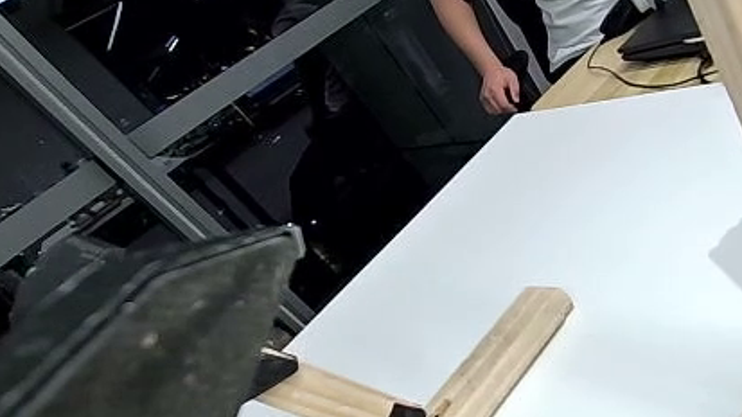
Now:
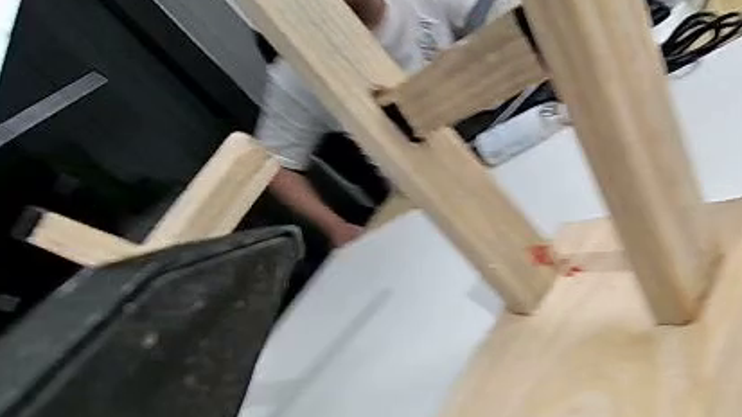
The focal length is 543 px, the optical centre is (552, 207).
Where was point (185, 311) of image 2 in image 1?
on the gripper
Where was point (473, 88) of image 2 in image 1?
out of view
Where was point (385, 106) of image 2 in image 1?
out of view
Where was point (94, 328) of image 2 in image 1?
on the gripper
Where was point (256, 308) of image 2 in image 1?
on the gripper
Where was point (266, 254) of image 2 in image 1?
on the gripper
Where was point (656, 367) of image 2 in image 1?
out of view
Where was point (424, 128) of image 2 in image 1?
out of view
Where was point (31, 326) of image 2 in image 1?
on the gripper
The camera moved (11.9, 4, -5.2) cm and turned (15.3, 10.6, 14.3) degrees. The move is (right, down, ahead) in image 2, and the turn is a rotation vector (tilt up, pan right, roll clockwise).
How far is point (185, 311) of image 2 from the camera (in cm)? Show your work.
In image 1: it moves with the camera, so can't triangulate
Depth by eye ≈ 6.6 cm
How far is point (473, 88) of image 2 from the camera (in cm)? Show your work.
In image 1: out of view, so can't triangulate
Depth by eye ≈ 20.8 cm
